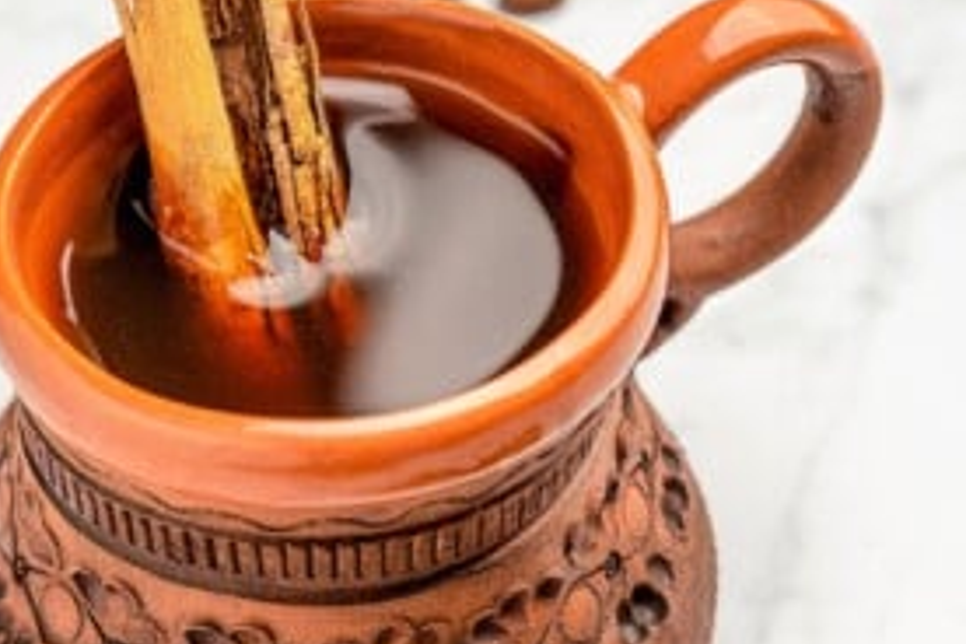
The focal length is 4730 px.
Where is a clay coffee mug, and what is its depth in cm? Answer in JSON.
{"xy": [383, 533], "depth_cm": 54.2}
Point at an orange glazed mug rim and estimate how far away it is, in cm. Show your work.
Pixel: (365, 439)
Opposite edges: (8, 369), (659, 201)
Size in pixels = sqrt((659 - 8)^2 + (369 - 201)^2) = 672 px
Real size ≈ 7.6 cm
Distance = focal length * real size / size in pixels = 4730 * 7.6 / 672 = 53.5 cm
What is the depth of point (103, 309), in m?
0.561
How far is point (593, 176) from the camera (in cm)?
56.6
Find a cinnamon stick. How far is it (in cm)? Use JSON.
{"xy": [211, 40], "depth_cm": 57.0}
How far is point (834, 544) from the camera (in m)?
0.622
